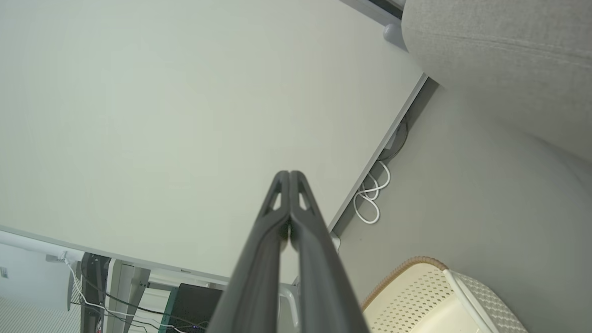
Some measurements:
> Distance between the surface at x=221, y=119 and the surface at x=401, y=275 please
21.6 inches
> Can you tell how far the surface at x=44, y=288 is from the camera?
35.7 inches
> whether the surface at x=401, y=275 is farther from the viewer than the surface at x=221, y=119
no
